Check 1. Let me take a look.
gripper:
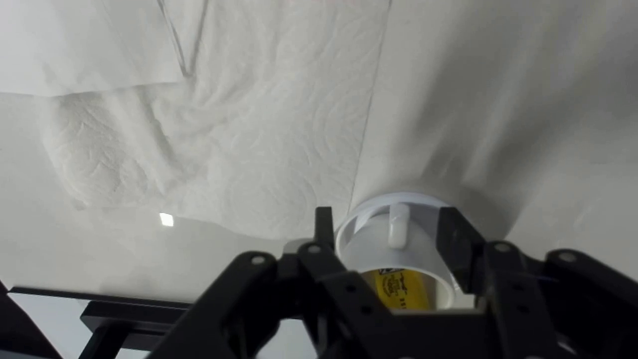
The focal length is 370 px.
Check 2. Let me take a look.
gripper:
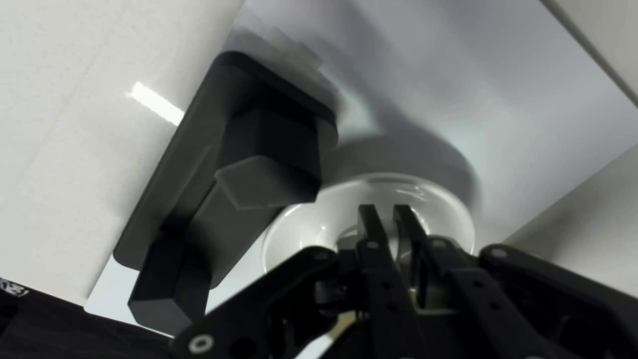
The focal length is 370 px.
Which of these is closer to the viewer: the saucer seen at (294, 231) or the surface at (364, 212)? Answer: surface at (364, 212)
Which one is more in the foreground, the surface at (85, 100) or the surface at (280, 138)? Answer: surface at (280, 138)
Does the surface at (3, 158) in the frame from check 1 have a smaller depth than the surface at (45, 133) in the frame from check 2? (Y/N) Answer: N
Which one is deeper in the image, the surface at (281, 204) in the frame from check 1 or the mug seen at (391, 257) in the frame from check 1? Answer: surface at (281, 204) in the frame from check 1
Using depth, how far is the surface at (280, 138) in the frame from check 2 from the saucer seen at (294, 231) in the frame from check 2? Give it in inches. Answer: 2.6
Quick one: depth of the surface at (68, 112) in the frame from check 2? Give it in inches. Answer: 6.4
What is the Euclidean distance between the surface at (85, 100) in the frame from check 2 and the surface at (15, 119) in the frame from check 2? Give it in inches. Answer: 1.4
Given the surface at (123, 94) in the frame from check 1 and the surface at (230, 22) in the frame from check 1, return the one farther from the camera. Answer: surface at (123, 94) in the frame from check 1
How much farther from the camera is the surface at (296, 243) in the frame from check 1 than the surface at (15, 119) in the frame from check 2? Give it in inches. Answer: 3.5
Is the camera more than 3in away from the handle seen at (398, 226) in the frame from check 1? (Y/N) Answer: Y
